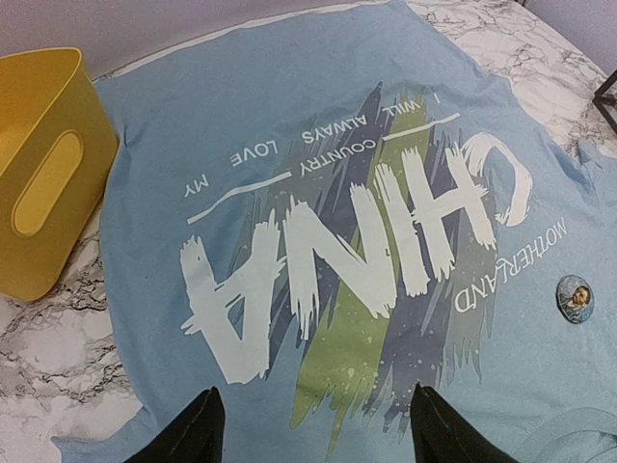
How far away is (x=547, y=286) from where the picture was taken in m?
0.22

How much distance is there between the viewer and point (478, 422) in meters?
0.18

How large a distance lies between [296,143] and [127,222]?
16.2 centimetres

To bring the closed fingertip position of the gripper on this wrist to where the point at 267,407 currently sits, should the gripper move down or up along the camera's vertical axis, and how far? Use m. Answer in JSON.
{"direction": "down", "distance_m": 0.055}

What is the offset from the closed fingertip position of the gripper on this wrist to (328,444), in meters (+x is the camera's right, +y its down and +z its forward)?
(0.008, 0.076, 0.084)

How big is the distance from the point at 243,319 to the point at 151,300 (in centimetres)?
7.3

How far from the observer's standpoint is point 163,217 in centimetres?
24.7

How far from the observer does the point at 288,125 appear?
290 mm

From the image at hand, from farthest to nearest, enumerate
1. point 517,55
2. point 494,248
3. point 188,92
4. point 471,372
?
point 517,55
point 188,92
point 494,248
point 471,372

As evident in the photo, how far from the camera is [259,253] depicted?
0.771 ft

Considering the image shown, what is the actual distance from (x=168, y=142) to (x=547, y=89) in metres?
0.49

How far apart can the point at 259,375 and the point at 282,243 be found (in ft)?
0.31

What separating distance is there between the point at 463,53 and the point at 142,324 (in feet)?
1.56

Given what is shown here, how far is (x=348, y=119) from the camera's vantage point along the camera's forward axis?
0.29 metres

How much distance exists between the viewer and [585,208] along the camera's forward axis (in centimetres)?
25.5

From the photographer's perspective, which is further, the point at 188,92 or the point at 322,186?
the point at 188,92

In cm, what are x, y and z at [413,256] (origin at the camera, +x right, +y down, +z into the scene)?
(7.3, 1.3, 23.4)

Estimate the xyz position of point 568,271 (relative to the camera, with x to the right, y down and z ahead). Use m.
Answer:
(0.225, 0.029, 0.227)

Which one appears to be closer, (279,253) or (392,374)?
(392,374)

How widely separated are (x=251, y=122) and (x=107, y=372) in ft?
0.82

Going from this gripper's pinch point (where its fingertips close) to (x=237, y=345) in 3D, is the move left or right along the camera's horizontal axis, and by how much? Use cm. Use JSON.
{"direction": "left", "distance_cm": 5.2}

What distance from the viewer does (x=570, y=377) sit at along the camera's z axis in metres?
0.19

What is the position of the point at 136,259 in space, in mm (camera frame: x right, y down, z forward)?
(-140, 17, 230)

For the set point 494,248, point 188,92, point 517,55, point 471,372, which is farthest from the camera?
point 517,55

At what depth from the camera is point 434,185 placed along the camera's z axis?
26.2 cm

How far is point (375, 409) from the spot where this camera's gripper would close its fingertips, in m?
0.12

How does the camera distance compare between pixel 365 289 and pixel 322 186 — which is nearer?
pixel 365 289
